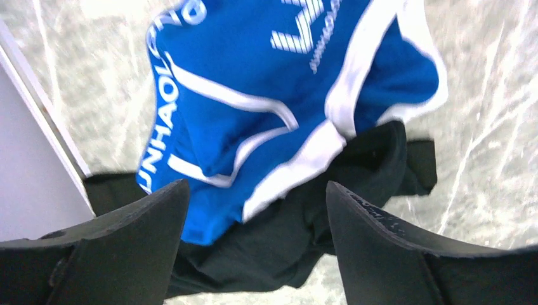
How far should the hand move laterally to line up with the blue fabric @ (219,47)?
1.0 in to the left.

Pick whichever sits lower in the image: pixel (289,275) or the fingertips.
Pixel (289,275).

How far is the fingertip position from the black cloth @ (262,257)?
About 4.1 in.

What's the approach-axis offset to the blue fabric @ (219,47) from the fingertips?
About 3.2 in.

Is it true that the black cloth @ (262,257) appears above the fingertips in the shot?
No.

